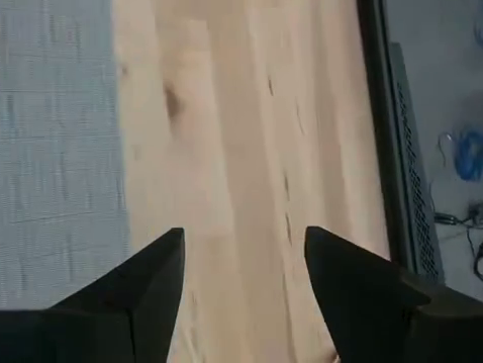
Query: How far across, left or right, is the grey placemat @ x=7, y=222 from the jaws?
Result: left by 14.4 cm
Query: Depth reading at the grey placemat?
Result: about 21.1 cm
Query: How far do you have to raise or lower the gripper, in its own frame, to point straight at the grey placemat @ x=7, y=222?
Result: down by 4.3 cm
